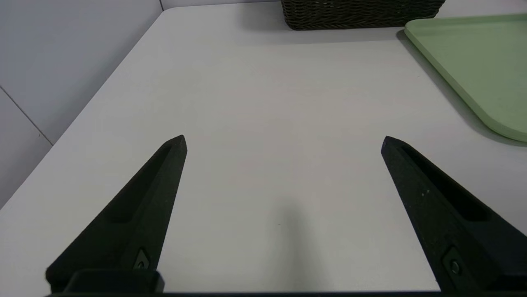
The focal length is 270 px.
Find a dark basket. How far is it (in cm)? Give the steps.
Position in the image: (311, 15)
Edges: (284, 15), (435, 15)
Size in the image = 435 - 284 = 151 px
Physical size: about 23.3 cm
Distance = focal length * physical size / size in the image = 270 * 23.3 / 151 = 41.7 cm
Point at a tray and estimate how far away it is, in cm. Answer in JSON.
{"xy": [472, 46], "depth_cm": 35.4}
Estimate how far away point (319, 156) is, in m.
0.24
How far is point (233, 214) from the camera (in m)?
0.20
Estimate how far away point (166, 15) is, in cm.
53.3
